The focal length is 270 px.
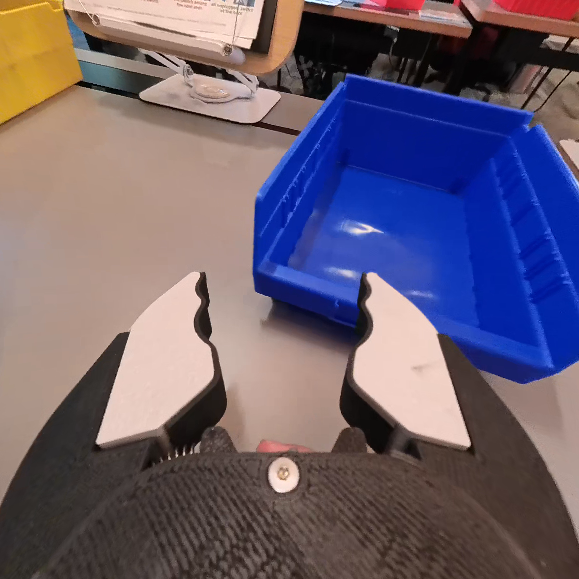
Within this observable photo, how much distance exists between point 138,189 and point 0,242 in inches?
5.41

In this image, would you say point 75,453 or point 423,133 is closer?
point 75,453

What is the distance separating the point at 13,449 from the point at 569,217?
400 mm

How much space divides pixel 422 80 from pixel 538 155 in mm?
1779

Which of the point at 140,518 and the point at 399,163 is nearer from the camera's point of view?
the point at 140,518

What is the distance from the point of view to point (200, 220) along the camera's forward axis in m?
0.293

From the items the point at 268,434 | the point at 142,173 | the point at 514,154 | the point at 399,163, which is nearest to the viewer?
the point at 268,434

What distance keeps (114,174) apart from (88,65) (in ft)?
1.365

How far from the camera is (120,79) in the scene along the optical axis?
50.7 centimetres

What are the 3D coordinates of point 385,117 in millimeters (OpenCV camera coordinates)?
(119, -216, 336)

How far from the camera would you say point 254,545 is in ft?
0.137

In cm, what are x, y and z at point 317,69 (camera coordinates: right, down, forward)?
(16.8, -133.8, 161.5)

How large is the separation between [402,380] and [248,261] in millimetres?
212

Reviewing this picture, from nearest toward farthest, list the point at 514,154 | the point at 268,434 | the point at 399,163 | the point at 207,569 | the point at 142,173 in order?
the point at 207,569, the point at 268,434, the point at 514,154, the point at 142,173, the point at 399,163

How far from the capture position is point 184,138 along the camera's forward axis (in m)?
0.396

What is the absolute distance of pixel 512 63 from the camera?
1619mm

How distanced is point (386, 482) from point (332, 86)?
89.17 inches

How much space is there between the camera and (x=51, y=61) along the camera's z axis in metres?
0.412

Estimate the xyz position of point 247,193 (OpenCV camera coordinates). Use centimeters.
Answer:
(-5.3, -12.0, 33.0)

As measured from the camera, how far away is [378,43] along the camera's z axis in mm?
1282

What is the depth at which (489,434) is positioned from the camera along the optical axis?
6.2 cm

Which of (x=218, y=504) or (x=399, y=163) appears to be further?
(x=399, y=163)

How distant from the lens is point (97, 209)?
0.939ft
